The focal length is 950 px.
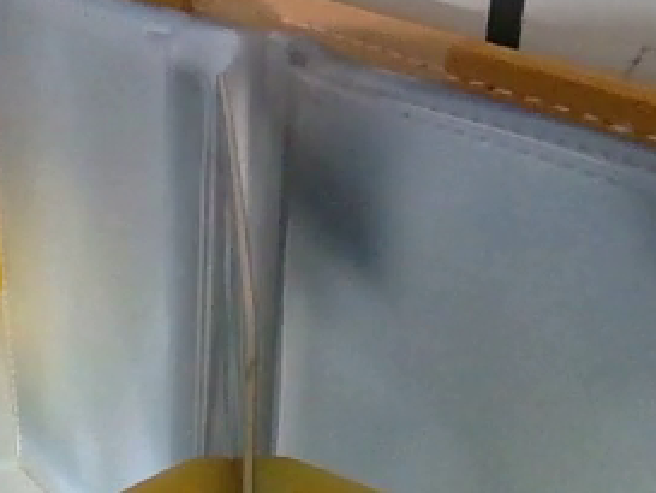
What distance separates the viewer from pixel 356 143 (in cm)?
9.9

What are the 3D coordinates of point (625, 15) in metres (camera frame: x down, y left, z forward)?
(-0.020, -0.025, 0.083)

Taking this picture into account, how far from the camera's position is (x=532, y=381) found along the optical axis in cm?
9.0

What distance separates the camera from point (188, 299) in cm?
12.2

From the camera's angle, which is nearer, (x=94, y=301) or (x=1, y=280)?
(x=94, y=301)

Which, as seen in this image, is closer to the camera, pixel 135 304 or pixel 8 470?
pixel 135 304

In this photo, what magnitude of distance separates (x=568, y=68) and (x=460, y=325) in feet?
0.087

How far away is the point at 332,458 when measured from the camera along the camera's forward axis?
11.5 cm

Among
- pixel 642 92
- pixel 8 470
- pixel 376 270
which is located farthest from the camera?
pixel 8 470

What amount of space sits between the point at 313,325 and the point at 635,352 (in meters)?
0.040

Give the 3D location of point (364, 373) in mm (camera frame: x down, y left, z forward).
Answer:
(14, -4, 107)

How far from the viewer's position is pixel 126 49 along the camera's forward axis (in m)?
0.117

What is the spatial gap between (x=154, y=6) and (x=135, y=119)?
0.015 meters

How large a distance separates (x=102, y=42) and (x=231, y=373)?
4.6cm

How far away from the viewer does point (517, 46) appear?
9.1 centimetres

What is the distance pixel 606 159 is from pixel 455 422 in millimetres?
33

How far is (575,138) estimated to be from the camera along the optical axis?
81 mm

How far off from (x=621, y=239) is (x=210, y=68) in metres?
0.051

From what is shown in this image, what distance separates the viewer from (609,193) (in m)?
0.080

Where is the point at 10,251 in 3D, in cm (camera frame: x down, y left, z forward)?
(0.1, 5.4, 15.7)

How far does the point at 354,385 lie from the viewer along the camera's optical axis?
109 mm

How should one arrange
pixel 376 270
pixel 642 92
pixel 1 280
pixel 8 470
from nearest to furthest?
pixel 642 92 < pixel 376 270 < pixel 1 280 < pixel 8 470

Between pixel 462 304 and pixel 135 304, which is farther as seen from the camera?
pixel 135 304
